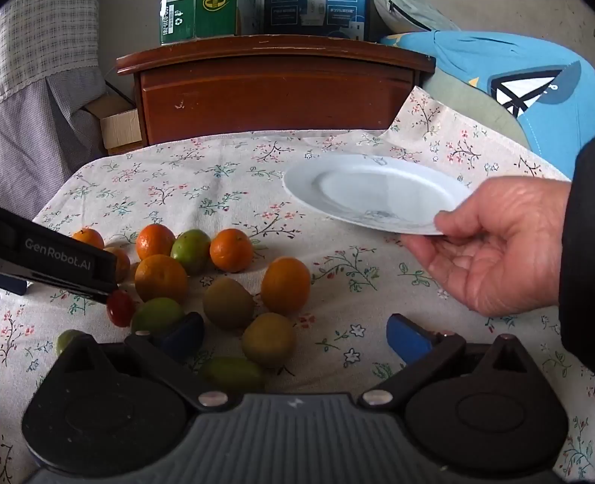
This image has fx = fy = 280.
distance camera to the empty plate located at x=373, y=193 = 27 centimetres.
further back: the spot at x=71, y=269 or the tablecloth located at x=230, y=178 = The tablecloth located at x=230, y=178.
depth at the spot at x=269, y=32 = 51 centimetres.
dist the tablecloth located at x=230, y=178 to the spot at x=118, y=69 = 26 centimetres.
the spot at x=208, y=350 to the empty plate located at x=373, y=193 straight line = 21 centimetres.
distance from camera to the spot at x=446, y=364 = 7 centimetres.
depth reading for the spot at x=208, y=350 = 14 centimetres.
